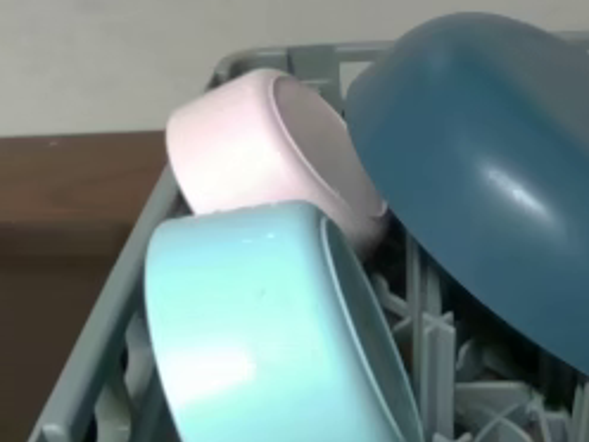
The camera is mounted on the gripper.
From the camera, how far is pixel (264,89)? About 34.7 cm.
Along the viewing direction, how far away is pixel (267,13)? 58.1 cm from the camera.
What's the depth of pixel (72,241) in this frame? Its depth is about 48.4 cm.
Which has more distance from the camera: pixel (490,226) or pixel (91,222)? The more distant is pixel (91,222).
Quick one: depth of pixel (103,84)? 62.1 cm, roughly.
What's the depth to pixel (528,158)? It's 24.5 cm away.
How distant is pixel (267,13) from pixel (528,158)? Somewhere around 37.5 cm.
